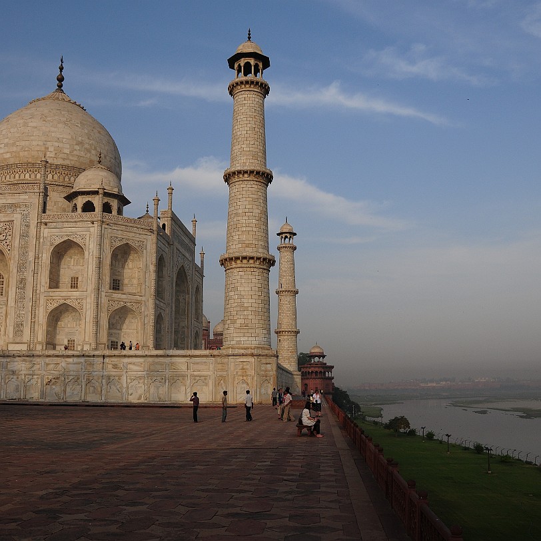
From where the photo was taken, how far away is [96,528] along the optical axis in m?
5.74

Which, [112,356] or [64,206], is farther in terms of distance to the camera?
[64,206]

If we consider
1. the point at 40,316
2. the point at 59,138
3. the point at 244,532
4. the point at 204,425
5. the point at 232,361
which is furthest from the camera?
the point at 59,138

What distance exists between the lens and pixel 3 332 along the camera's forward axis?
35.5m

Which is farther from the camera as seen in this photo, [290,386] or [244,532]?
[290,386]

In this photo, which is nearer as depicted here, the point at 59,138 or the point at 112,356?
the point at 112,356

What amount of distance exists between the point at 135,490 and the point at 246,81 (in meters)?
23.4

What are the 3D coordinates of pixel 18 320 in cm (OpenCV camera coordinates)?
(-1554, 311, 3528)

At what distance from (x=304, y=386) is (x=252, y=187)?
4184 cm

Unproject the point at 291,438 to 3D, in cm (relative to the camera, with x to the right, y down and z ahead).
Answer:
(52, 413, 1402)

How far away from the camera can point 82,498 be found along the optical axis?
23.1ft

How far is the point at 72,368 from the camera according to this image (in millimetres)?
28391

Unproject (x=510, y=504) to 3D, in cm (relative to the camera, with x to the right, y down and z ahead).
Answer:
(537, 522, 1277)

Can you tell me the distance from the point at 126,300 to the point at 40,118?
17047 millimetres

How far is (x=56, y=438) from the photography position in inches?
538

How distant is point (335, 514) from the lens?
6.39 meters

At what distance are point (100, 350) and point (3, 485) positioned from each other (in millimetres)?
21035

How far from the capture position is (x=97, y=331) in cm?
3478

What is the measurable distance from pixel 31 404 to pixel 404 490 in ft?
81.2

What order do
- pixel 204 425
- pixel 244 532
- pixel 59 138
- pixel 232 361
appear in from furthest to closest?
1. pixel 59 138
2. pixel 232 361
3. pixel 204 425
4. pixel 244 532

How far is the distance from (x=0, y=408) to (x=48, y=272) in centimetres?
1278

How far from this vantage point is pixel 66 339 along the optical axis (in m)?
36.1

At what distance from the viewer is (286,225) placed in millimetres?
50469
